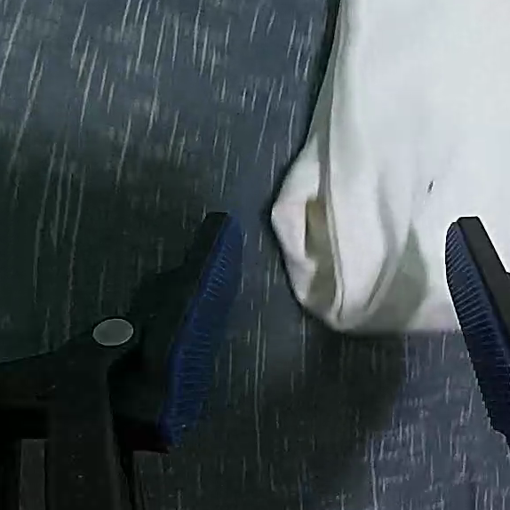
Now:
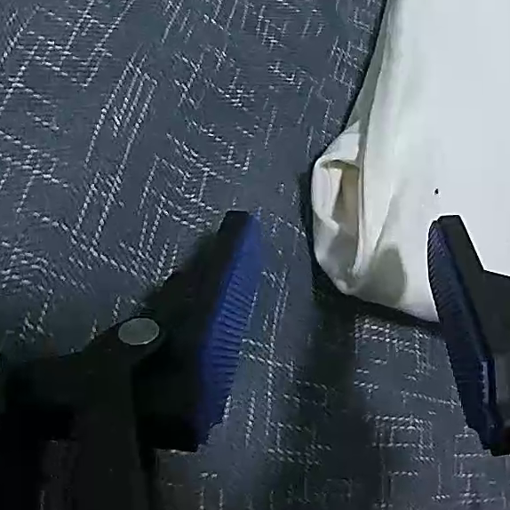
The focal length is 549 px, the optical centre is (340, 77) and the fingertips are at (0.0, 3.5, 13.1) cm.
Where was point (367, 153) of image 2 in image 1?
[331, 183]
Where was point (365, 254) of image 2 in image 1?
[348, 291]
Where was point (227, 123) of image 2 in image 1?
[172, 185]
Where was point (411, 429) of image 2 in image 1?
[402, 437]
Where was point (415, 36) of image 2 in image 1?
out of view
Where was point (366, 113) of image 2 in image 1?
[326, 121]
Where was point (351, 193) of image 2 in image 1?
[320, 228]
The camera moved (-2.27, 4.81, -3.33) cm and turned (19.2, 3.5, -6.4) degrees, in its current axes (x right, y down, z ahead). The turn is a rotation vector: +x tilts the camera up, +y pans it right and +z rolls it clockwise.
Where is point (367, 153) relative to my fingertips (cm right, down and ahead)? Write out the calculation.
In image 1: (331, 183)
Lens distortion: small
Without the rotation = (331, 183) rotated by (-19.2, -3.5, 6.4) degrees = (269, 392)
Parallax in y = 392 - 153 = 239 px
Pixels from centre = 392 - 77 = 315 px
Depth = (focal length × move down - pixels from centre × move ahead) / parallax = (549 × 4.81 - 315 × (-3.33)) / 239 = (2640.69 - (-1048.95)) / 239 = 3689.64 / 239 = 15.4 cm
Right of the camera = (x - centre x) × depth / focal length = (367 - 340) × 15.4 / 549 = 0.8 cm
Down from the camera = (y - centre y) × depth / focal length = (153 - 77) × 15.4 / 549 = 2.1 cm
From the fingertips = (right, down, depth) - fingertips = (0.8, 2.1, 15.4) - (0.0, 3.5, 13.1) = (0.8, -1.4, 2.3) cm
Between the fingers? no
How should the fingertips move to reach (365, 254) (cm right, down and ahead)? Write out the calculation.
In image 1: (348, 291)
Lens distortion: large, but it has little effect on this depth
Without the rotation = (348, 291) rotated by (-19.2, -3.5, 6.4) degrees = (271, 544)
Parallax in y = 544 - 254 = 290 px
Pixels from centre = 544 - 77 = 467 px
Depth = (focal length × move down - pixels from centre × move ahead) / parallax = (549 × 4.81 - 467 × (-3.33)) / 290 = (2640.69 - (-1555.11)) / 290 = 4195.8 / 290 = 14.5 cm
Right of the camera = (x - centre x) × depth / focal length = (365 - 340) × 14.5 / 549 = 0.7 cm
Down from the camera = (y - centre y) × depth / focal length = (254 - 77) × 14.5 / 549 = 4.7 cm
From the fingertips = (right, down, depth) - fingertips = (0.7, 4.7, 14.5) - (0.0, 3.5, 13.1) = (0.7, 1.2, 1.4) cm
Between the fingers? maybe
